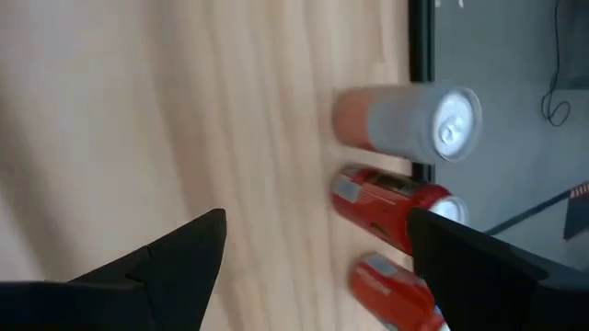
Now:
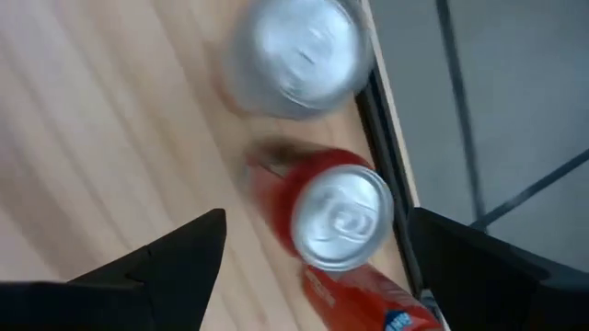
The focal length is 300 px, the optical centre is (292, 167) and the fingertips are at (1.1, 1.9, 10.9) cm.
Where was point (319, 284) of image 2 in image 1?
[370, 278]
